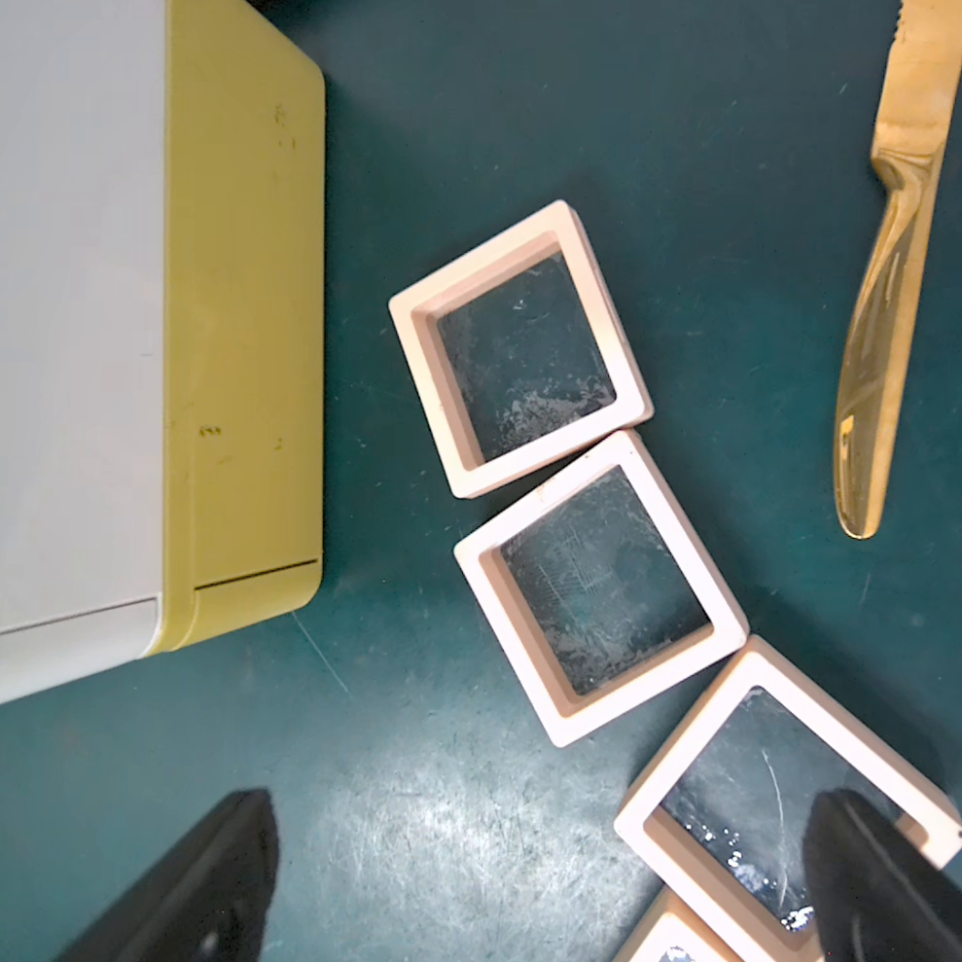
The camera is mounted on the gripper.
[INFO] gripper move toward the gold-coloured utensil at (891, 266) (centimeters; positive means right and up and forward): [10.4, 5.1, 13.8]
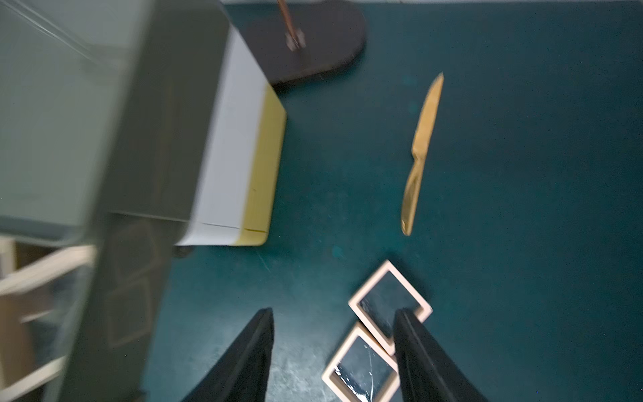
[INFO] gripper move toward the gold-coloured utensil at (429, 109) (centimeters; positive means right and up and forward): [15.0, 4.5, 30.1]
